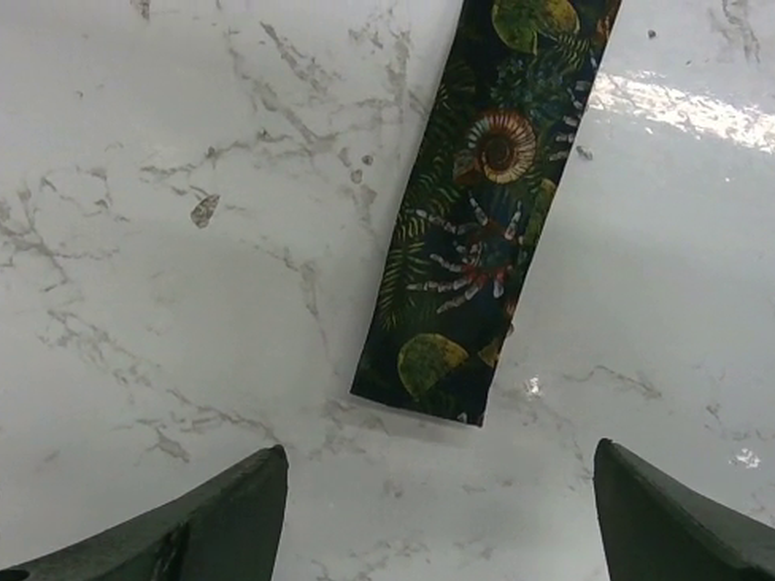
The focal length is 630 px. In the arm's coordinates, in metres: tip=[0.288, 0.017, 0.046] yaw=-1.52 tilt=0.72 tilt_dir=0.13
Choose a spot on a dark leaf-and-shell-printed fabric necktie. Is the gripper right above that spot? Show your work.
Dark leaf-and-shell-printed fabric necktie: at (523, 62)
Where the gripper would land: (450, 424)
Gap right in the picture: about 0.021 m
Gap up in the picture: about 0.097 m
Picture right, in the arm's axes = (cos(yaw), sin(yaw)) = (cos(-1.52), sin(-1.52)) = (0.051, -0.999)
Picture up, in the arm's axes = (-sin(yaw), cos(yaw)) = (0.999, 0.051)
Move = gap right * picture right + gap up * picture up = 0.021 * (0.051, -0.999) + 0.097 * (0.999, 0.051) = (0.098, -0.016) m
New position = tip + move = (0.288, 0.017) + (0.098, -0.016) = (0.386, 0.001) m
Distance to move = sqrt(0.098^2 + (-0.016)^2) = 0.099 m
Lined up (within 0.02 m)? 0.099 >= 0.02, so no
